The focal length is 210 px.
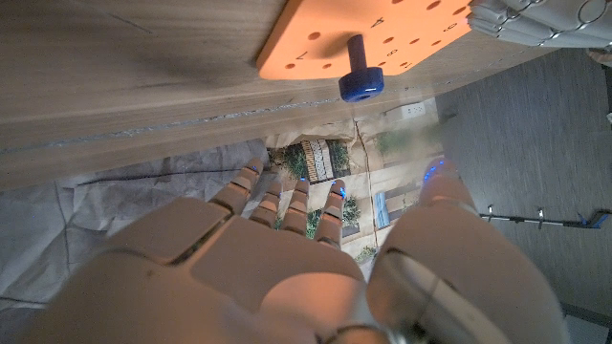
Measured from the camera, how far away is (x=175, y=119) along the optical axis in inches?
10.52

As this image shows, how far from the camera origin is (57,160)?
29.2 centimetres

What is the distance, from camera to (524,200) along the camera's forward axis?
66.27 inches

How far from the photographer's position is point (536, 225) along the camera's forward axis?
1.643 metres

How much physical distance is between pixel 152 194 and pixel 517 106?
227.2 centimetres

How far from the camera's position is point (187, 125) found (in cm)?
30.5

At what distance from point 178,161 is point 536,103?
86.95 inches

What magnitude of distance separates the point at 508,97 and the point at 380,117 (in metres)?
1.490

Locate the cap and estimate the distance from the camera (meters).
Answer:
(361, 85), 0.163 meters

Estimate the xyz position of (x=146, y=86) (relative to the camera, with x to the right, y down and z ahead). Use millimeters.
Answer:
(-133, -70, 174)

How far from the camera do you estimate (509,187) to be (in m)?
1.745

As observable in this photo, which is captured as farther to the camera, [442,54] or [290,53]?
[442,54]

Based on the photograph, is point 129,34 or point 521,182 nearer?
point 129,34

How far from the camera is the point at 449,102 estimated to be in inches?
76.82

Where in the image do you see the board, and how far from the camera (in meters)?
(365, 32), 0.167 meters

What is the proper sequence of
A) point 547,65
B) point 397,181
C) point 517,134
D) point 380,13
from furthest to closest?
1. point 517,134
2. point 547,65
3. point 397,181
4. point 380,13

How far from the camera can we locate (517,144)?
1635mm

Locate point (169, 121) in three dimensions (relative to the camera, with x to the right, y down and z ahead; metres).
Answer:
(-0.177, -0.068, 0.268)

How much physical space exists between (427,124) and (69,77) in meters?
1.113
